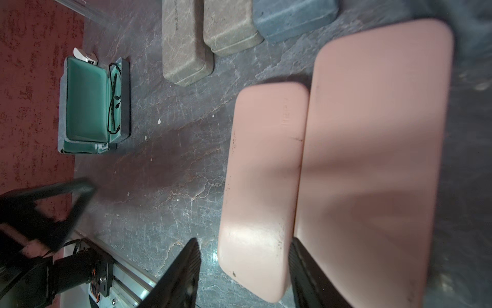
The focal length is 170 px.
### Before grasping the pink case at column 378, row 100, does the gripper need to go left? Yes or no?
No

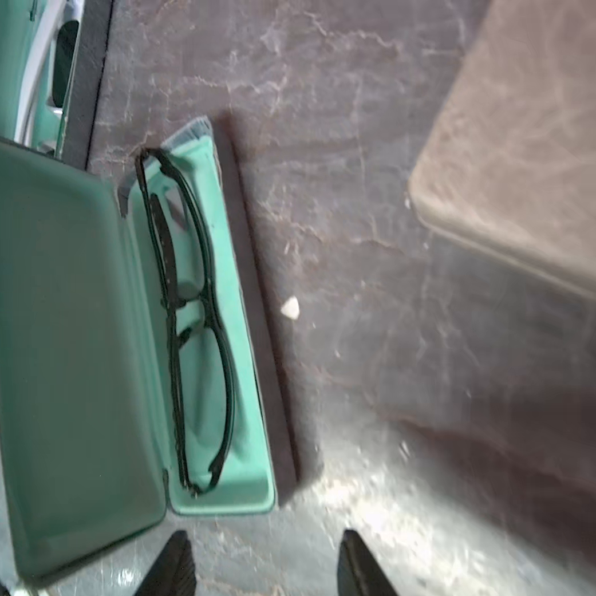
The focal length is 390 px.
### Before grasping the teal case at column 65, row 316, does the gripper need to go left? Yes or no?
Yes

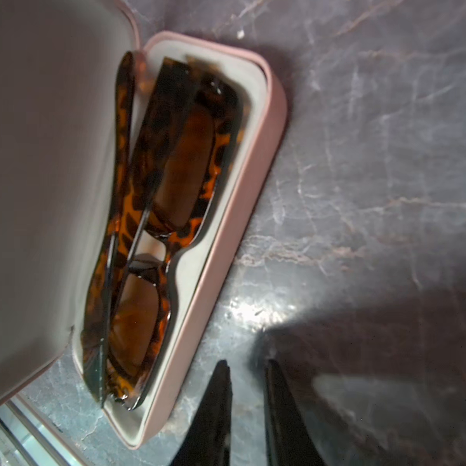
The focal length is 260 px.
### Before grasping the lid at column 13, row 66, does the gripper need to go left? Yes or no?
Yes

